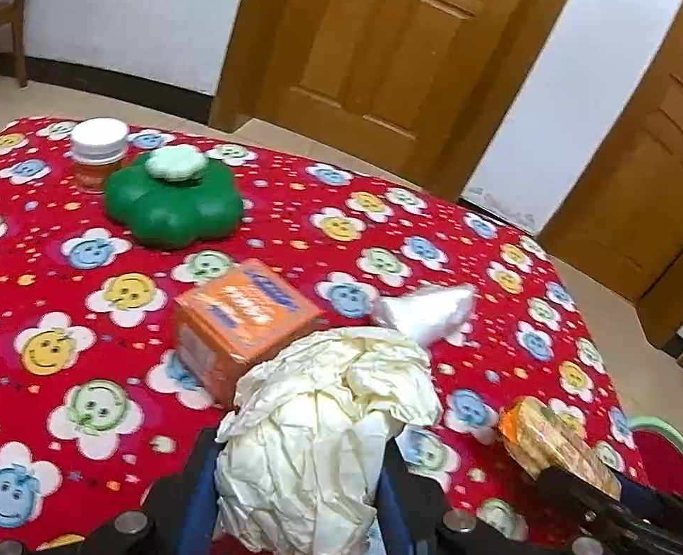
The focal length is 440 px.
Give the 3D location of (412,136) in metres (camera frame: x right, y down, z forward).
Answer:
(0.288, -0.565, 1.664)

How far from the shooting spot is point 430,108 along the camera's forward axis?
5.162ft

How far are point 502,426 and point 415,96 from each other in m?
1.581

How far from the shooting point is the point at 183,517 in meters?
0.071

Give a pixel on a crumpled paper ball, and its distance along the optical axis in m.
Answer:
(328,447), 0.097 m

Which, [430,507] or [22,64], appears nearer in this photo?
[430,507]

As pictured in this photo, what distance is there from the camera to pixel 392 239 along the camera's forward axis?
0.340 metres

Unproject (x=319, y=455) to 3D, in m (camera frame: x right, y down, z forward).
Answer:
(-0.005, 0.041, 0.095)

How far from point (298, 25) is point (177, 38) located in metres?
0.453

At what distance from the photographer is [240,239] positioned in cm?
27.8

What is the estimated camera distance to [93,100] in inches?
58.19

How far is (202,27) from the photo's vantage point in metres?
1.327

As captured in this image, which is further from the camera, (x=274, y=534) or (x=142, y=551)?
(x=274, y=534)

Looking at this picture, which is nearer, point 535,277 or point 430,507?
point 430,507

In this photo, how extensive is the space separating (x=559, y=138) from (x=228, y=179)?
1412 mm

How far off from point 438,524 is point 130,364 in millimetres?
164

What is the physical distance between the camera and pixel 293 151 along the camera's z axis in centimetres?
163.2

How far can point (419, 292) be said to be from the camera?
26.1 cm
